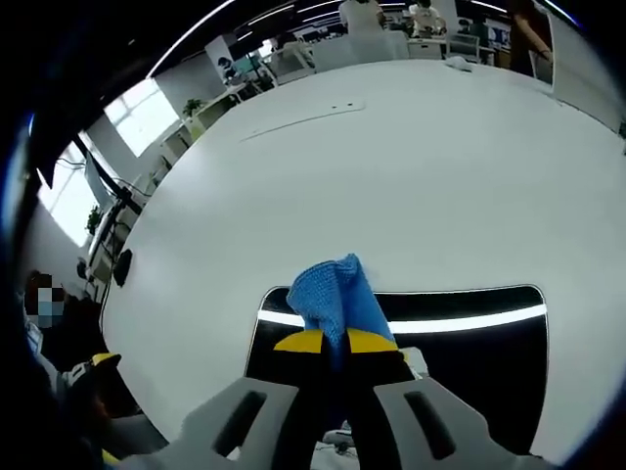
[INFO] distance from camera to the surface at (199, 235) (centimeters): 25.8
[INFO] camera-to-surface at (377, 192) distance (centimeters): 19.6
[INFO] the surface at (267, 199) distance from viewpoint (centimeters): 24.6
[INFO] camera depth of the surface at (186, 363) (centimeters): 15.4
